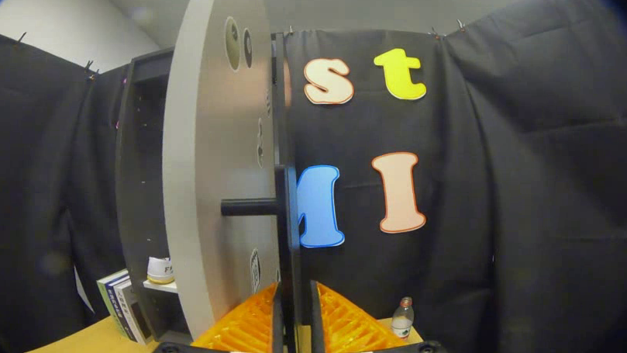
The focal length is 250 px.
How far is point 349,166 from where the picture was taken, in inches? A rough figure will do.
19 inches
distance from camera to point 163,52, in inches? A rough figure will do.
9 inches
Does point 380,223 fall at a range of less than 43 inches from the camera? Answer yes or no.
yes
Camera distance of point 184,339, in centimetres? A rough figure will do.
23 centimetres
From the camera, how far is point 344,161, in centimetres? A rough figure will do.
48 centimetres
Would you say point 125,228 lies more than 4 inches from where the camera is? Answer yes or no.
yes
